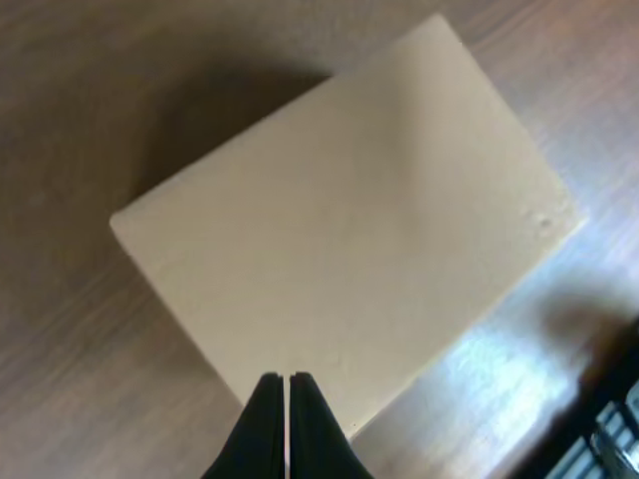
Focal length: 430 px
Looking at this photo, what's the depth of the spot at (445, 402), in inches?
About 14.2 inches.
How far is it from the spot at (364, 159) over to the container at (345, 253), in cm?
About 4.7 centimeters.
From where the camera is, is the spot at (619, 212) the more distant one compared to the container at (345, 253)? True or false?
True.
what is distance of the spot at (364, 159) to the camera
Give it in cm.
About 21.3 centimeters.
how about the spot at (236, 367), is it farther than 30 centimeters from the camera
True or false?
False.
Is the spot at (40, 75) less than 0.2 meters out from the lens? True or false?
False.
